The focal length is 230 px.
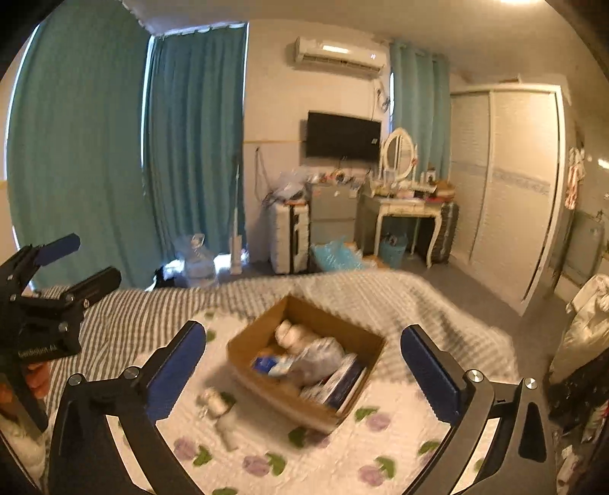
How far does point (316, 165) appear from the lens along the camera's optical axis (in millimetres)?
2044

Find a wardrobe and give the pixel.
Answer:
(514, 190)

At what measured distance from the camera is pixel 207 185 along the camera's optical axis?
6.387ft

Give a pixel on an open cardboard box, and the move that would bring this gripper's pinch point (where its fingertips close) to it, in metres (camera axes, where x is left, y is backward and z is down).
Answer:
[263, 379], offset (0.061, -0.182, 0.146)

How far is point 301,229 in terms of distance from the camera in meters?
1.847

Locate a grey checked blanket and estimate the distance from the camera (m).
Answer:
[152,308], 0.526 m

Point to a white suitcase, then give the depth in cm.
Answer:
[286,236], 184.9 cm

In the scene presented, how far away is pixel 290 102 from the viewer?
1776mm

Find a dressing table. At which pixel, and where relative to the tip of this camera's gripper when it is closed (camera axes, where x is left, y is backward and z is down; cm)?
(404, 209), offset (-89.1, -180.2, -44.5)

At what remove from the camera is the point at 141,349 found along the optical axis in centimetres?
40.3

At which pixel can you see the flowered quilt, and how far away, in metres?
[324,457], 0.277 metres

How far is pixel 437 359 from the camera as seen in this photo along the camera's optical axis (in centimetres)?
7.6

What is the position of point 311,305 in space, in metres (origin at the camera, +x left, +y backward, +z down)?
(-0.015, -0.460, 0.098)

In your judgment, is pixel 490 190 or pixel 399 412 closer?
pixel 399 412

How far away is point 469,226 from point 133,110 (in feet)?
11.069

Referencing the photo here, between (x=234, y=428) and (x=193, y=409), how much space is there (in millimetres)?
84

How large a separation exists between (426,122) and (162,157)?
8.729 ft

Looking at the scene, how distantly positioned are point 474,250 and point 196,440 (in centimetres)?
266.3

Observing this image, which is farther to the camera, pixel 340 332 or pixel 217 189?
pixel 217 189

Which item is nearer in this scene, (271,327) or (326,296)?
(271,327)

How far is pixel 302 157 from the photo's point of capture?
1997mm

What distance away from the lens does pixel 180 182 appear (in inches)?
73.56

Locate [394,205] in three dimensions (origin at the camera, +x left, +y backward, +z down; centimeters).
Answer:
(-78.3, -190.2, -43.4)
